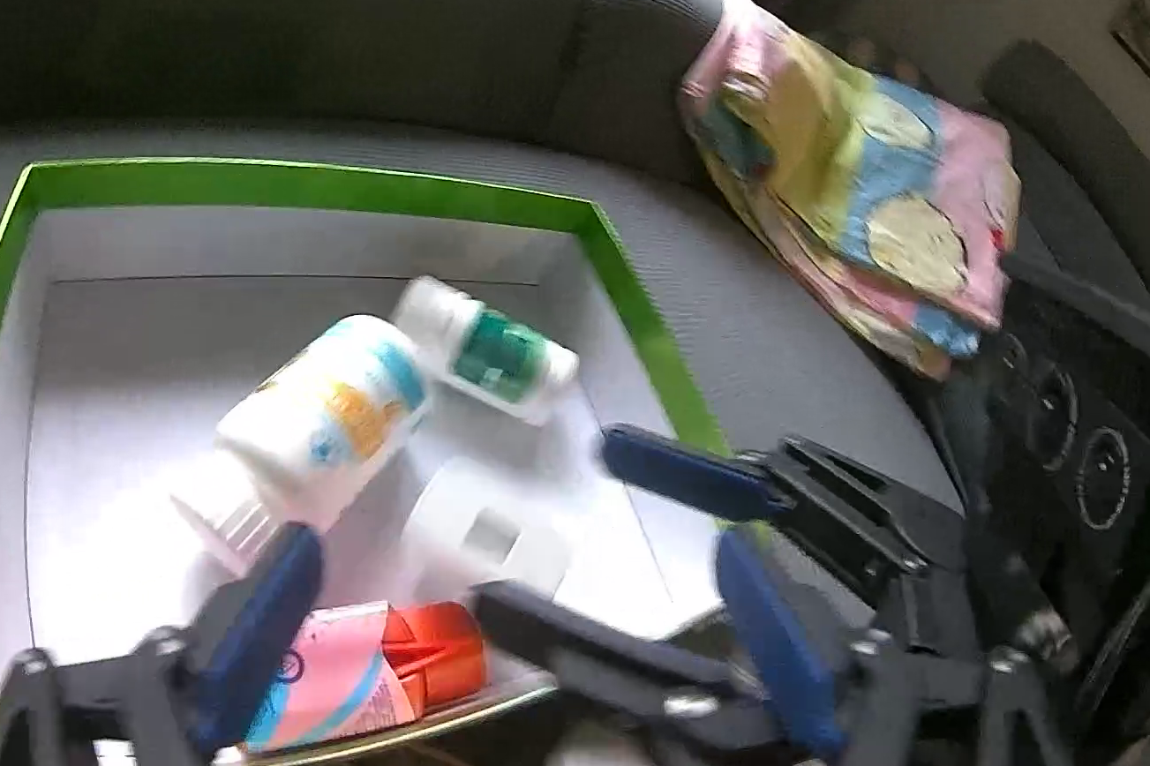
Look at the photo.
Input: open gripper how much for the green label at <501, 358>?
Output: 3.4 cm
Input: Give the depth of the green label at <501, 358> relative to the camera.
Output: 23.0 cm
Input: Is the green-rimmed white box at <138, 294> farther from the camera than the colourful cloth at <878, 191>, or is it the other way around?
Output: the colourful cloth
